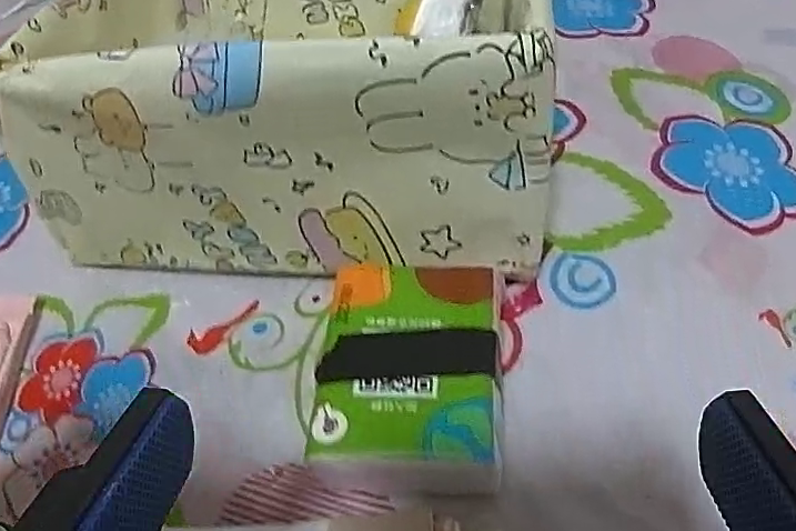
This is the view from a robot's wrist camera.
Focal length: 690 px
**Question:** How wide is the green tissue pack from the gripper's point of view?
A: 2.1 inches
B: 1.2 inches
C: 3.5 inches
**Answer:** A: 2.1 inches

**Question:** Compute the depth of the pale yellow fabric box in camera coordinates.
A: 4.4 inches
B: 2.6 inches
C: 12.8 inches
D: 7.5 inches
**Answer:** D: 7.5 inches

